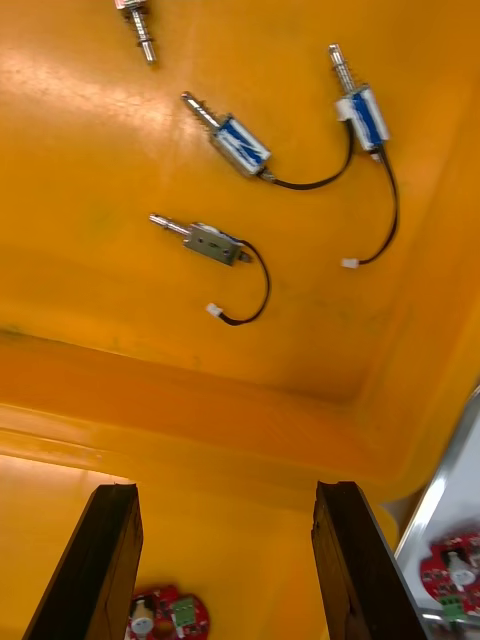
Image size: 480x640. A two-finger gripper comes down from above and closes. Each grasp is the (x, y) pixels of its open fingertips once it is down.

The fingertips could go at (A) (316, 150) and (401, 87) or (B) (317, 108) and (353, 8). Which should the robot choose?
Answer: A

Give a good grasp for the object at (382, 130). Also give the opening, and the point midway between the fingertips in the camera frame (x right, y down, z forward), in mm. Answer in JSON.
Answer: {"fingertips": [[330, 146], [393, 103]], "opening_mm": 38, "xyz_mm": [70, -98, 207]}

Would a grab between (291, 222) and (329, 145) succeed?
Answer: No

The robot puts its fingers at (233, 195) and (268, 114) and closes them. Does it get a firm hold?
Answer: Yes

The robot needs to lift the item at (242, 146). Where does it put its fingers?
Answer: [[233, 192], [271, 120]]

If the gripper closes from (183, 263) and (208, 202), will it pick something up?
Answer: Yes

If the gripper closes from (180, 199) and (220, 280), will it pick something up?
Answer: Yes

